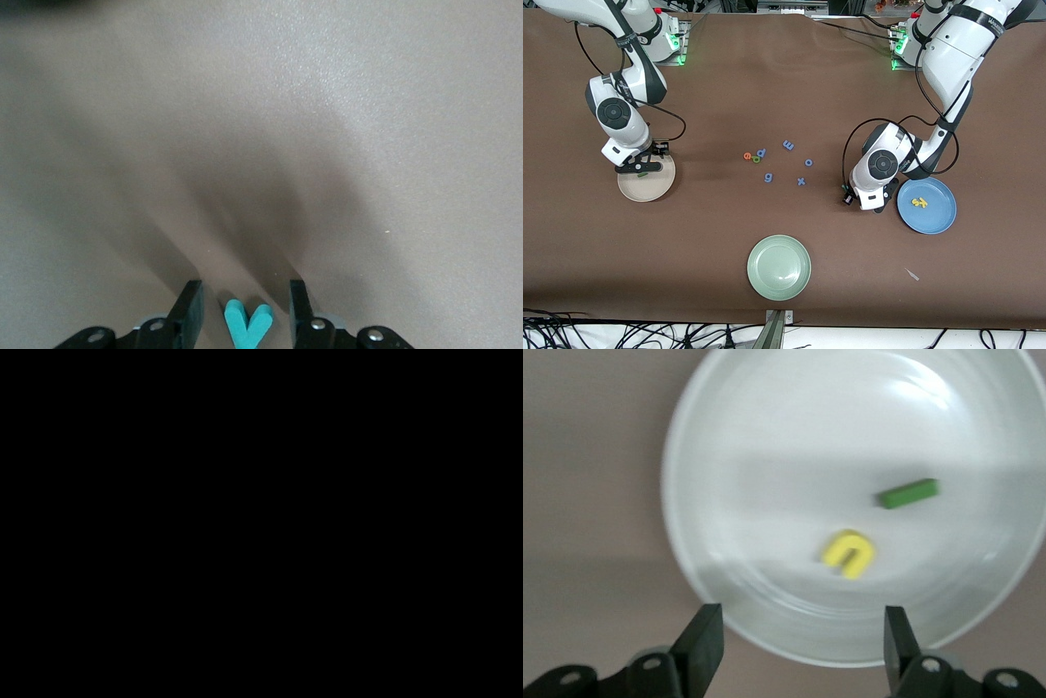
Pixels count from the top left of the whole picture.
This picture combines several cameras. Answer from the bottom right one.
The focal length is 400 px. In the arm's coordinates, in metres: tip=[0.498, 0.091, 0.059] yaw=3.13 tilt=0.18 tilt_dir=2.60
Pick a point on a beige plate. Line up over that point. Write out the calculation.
Beige plate: at (757, 395)
Where the gripper would land: (795, 566)
Offset right in the image: about -0.016 m
Offset up in the image: about 0.092 m
Image right, in the arm's axes = (cos(yaw), sin(yaw)) = (cos(3.13), sin(3.13)) = (-1.000, 0.012)
Image up, in the arm's axes = (-sin(yaw), cos(yaw)) = (-0.012, -1.000)
Move = offset right * image right + offset up * image up = -0.016 * (-1.000, 0.012) + 0.092 * (-0.012, -1.000) = (0.015, -0.092) m
New position = tip + move = (0.498, 0.091) + (0.015, -0.092) = (0.513, -0.001) m
Distance to move = sqrt(0.015^2 + (-0.092)^2) = 0.093 m
Already lined up (within 0.02 m)? 0.093 >= 0.02, so no
